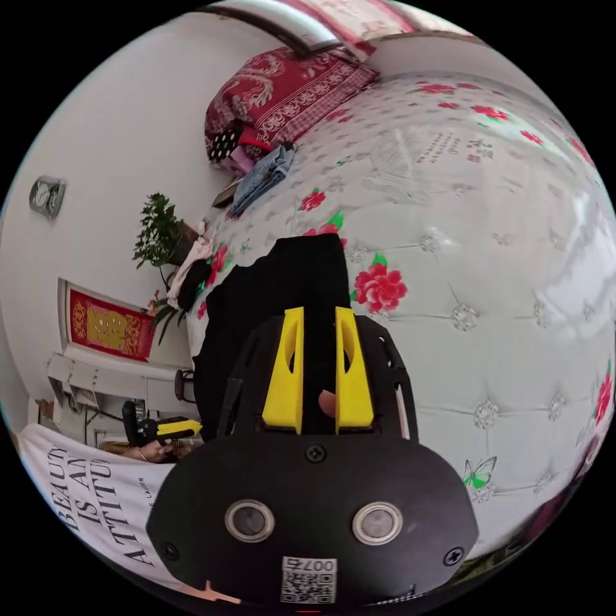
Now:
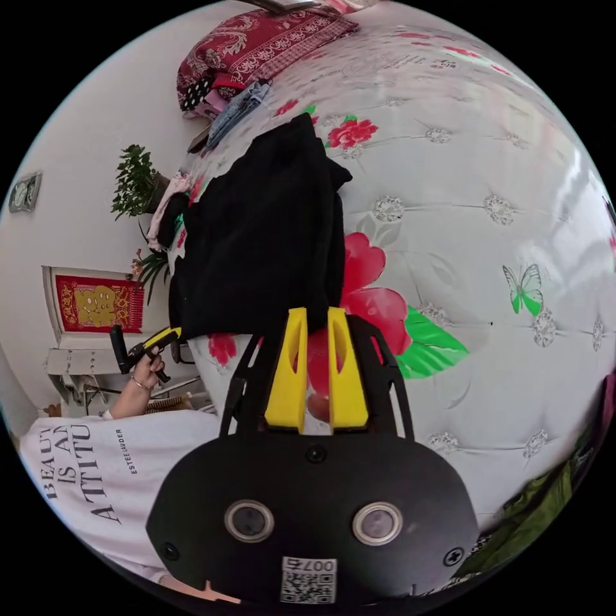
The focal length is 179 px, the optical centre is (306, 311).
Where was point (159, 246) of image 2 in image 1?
[178, 306]
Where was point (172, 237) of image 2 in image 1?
[193, 302]
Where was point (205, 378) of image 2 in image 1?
hidden
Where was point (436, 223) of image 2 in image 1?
[427, 425]
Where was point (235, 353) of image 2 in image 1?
hidden
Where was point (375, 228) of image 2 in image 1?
hidden
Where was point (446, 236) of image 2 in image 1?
[431, 436]
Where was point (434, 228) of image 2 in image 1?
[424, 429]
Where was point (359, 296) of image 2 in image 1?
hidden
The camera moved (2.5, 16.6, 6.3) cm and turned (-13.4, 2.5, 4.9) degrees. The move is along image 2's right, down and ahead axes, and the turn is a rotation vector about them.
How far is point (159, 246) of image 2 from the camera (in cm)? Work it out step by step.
Match in image 1: (178, 306)
Lens distortion: too large to triangulate
Estimated depth ≈ 64.0 cm
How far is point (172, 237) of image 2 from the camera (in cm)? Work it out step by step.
Match in image 1: (193, 302)
Lens distortion: too large to triangulate
Estimated depth ≈ 61.8 cm
